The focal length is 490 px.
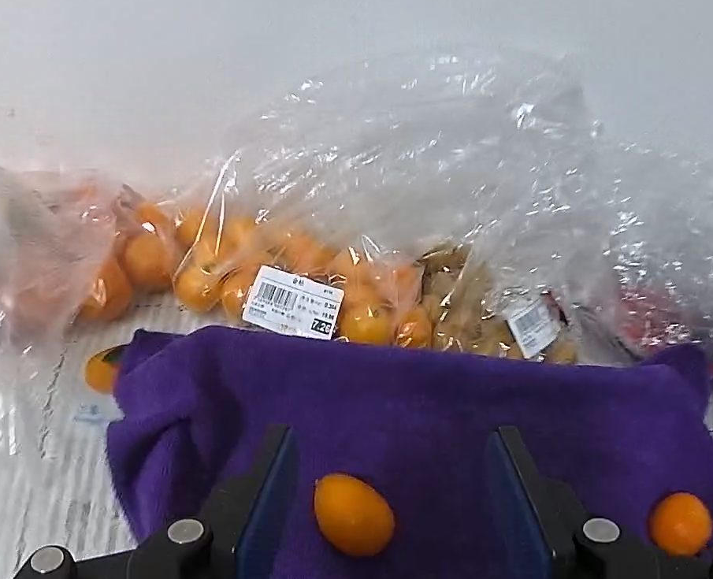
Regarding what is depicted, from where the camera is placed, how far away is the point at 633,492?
0.810ft

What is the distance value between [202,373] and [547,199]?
25.5cm

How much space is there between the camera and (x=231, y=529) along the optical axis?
0.249ft

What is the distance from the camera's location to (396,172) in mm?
323

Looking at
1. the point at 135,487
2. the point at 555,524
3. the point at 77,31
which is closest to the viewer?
the point at 555,524

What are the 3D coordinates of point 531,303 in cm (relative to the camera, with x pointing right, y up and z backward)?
(11.8, -0.9, -31.4)

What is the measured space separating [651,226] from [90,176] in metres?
0.420

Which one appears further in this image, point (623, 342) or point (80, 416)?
point (623, 342)

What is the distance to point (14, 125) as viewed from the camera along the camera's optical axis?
295 mm

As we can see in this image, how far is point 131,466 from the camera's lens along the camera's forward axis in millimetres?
186

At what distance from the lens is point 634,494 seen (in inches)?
9.69

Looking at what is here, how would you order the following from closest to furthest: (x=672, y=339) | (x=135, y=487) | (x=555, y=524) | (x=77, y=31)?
(x=555, y=524)
(x=135, y=487)
(x=77, y=31)
(x=672, y=339)

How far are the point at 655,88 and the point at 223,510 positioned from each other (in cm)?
44.4

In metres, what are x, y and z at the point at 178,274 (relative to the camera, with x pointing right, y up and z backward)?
(-0.116, 0.010, -0.300)

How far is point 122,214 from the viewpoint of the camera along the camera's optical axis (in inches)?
11.99

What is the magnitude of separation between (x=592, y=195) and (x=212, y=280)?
269mm

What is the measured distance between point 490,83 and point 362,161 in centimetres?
11.2

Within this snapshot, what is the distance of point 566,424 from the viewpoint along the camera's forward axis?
282mm

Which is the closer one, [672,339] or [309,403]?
[309,403]

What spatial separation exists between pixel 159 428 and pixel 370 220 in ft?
0.629

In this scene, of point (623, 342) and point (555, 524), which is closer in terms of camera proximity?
point (555, 524)

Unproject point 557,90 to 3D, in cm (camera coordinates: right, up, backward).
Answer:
(15.3, 15.7, -33.3)

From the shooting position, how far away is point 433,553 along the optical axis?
20.8 centimetres
